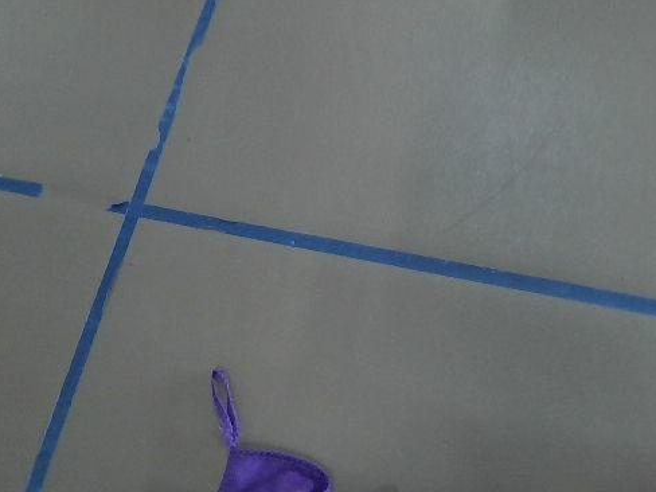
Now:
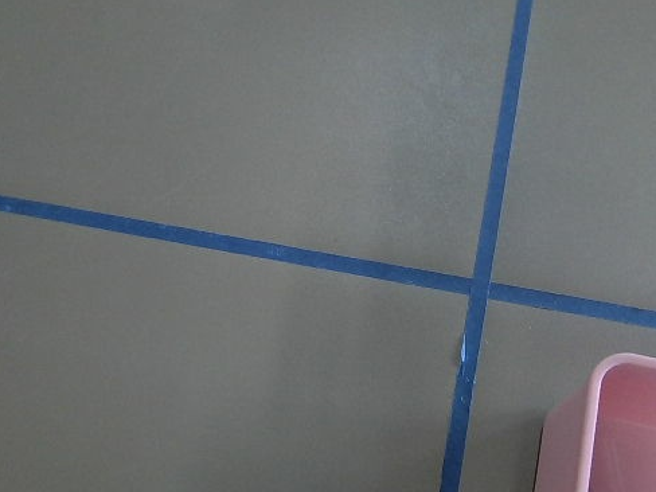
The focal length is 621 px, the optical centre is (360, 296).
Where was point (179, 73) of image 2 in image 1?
[447, 111]
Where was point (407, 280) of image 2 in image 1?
out of view
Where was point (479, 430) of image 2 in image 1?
out of view
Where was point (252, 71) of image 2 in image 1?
[520, 109]
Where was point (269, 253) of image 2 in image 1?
[553, 290]
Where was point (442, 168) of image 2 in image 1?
out of view
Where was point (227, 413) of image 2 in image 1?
[525, 449]
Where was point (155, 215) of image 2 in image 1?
[435, 251]
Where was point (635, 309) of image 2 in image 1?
out of view
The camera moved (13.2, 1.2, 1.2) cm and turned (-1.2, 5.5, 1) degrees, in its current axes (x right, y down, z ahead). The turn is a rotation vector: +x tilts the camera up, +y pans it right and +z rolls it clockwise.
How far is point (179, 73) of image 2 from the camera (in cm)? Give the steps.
Match in image 1: (447, 111)
Lens distortion: small
Corrected for the turn = (447, 111) rotated by (1.2, -5.5, -1) degrees = (384, 97)
Disparity in x = 384 - 179 = 205 px
Pixels from centre = 384 - 360 = 24 px
Depth = (focal length * move right - pixels from centre * move ahead) / disparity = (621 * 13.2 - 24 * 1.2) / 205 = (8197.2 - 28.8) / 205 = 8168.4 / 205 = 39.8 cm
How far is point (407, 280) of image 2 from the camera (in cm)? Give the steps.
Match in image 1: out of view, so can't triangulate
Depth by eye ≈ 36.0 cm
